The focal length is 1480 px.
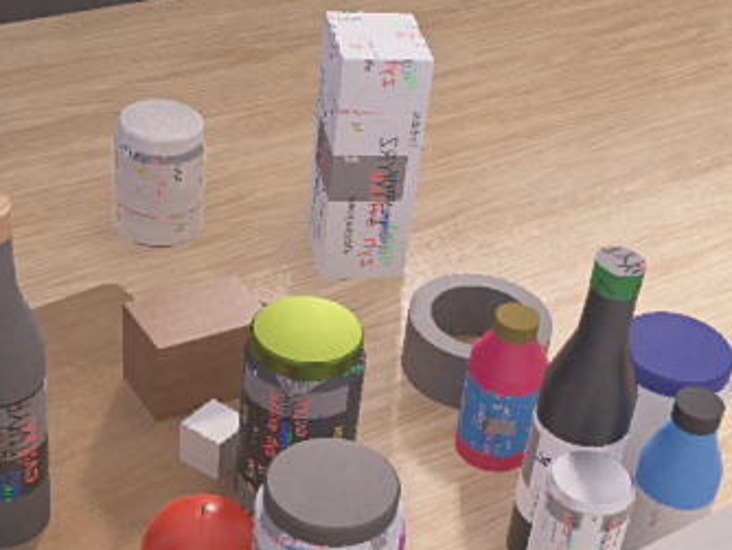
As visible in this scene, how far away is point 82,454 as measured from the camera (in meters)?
1.001

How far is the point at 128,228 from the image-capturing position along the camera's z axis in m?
1.196

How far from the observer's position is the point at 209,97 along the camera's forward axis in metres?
1.414

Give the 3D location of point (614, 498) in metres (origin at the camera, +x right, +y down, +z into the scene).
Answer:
(0.139, 0.125, 0.818)

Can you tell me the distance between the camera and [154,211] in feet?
3.867

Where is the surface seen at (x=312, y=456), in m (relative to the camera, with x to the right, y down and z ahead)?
(-0.030, 0.101, 0.829)

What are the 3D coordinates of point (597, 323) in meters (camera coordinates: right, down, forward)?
(0.133, 0.028, 0.849)

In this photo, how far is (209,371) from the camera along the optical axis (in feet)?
3.390

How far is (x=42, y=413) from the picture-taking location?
892 mm

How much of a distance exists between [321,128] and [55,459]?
339 mm

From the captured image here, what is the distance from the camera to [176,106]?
119.0 centimetres

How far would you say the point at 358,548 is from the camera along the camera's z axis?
0.797m

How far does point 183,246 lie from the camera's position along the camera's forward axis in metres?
1.211
